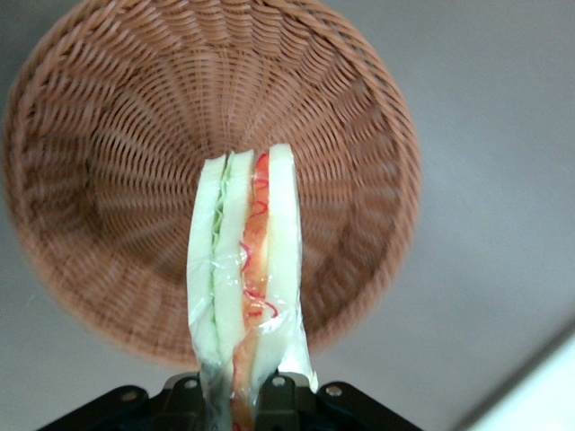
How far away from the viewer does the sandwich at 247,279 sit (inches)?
5.2 inches or so.
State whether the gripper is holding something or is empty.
The gripper is holding something between its jaws.
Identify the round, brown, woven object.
It is a wicker-style basket.
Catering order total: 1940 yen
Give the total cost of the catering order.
1940 yen
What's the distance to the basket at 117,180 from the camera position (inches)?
Somewhere near 11.0 inches.
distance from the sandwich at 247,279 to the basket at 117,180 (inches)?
I get 7.9 inches.
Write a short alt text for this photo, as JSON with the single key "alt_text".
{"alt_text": "A black gripper holding a wrapped sandwich over a round brown woven basket on a grey surface"}
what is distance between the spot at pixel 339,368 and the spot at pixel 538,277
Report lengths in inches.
Just about 8.8 inches.
